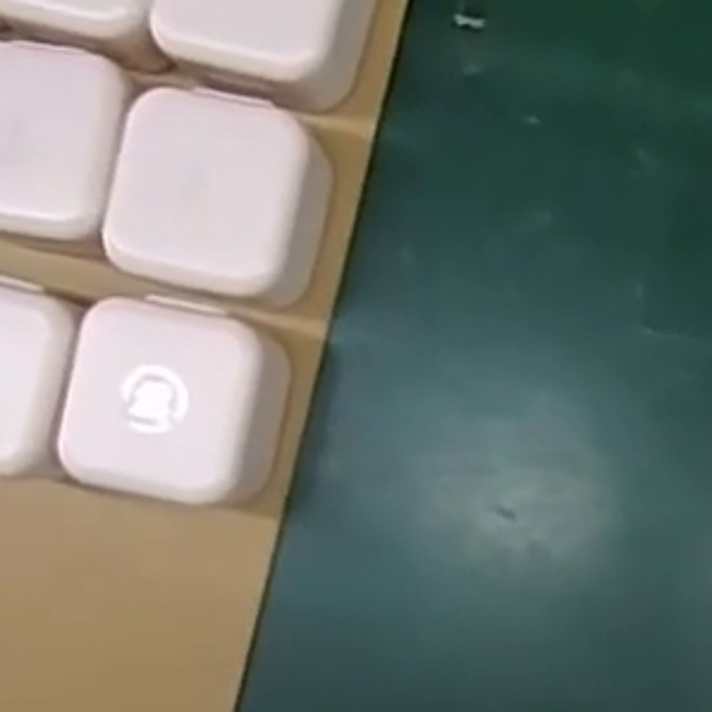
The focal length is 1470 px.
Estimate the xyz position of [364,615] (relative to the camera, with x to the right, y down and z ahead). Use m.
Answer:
(0.003, 0.080, 0.453)

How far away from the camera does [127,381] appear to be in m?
0.416

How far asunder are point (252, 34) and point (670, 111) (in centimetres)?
12.5

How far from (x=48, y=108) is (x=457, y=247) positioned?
12.4cm

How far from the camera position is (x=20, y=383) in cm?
42.3

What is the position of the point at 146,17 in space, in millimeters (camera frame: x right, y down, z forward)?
(-59, -96, 429)

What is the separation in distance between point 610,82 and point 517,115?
0.096 ft

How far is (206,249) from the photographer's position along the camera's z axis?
41.7cm

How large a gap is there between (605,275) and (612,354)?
2.4 centimetres

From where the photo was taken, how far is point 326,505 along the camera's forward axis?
1.479ft

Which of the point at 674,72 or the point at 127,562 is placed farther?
the point at 127,562

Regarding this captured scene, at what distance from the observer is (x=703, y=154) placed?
43.7 cm

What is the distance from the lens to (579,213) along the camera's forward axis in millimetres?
438

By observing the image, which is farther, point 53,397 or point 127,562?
point 127,562

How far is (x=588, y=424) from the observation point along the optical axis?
1.447ft

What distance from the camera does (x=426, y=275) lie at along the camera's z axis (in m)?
0.441

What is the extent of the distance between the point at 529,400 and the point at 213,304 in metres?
0.099

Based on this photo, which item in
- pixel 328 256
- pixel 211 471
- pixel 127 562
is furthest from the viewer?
pixel 127 562

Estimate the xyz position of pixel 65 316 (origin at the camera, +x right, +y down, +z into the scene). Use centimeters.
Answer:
(-8.3, -1.1, 42.9)

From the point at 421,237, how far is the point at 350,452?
0.069 meters

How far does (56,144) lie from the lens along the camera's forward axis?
1.397ft

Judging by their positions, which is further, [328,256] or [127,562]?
[127,562]

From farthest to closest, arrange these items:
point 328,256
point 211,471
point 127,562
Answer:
point 127,562 → point 328,256 → point 211,471
